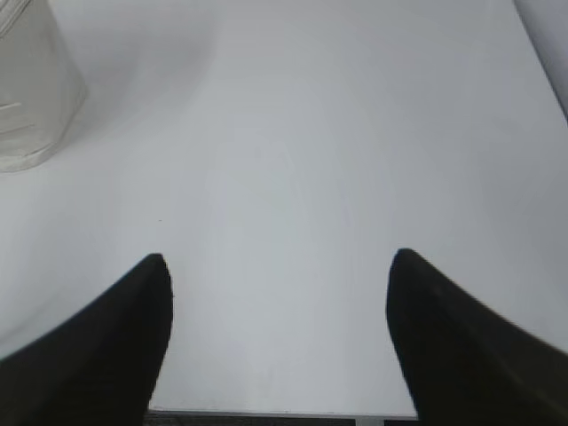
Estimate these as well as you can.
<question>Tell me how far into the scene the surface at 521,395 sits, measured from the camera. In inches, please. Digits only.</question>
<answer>2.4</answer>
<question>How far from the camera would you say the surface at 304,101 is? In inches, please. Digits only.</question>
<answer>18.7</answer>
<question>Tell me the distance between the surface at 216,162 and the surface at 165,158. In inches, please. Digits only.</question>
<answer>2.0</answer>
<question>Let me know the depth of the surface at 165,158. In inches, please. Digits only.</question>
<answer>16.9</answer>
